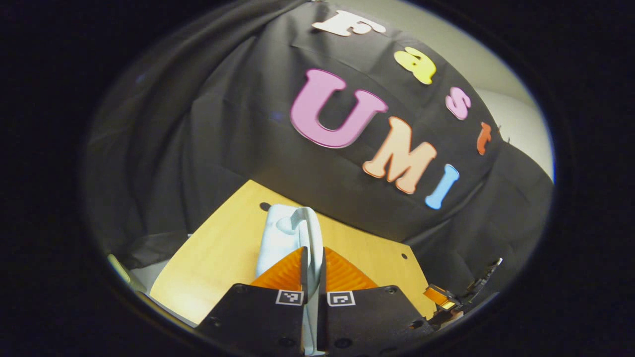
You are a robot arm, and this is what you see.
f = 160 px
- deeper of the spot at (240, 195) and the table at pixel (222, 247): the spot at (240, 195)
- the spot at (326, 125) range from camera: 547 mm
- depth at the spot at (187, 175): 623 mm
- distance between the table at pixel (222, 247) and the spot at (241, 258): 61 mm
